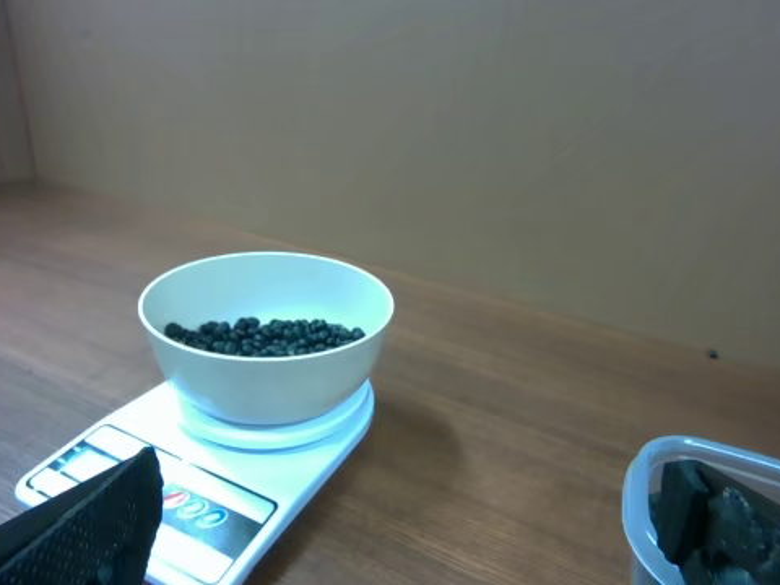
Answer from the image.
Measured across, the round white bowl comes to 134 millimetres.
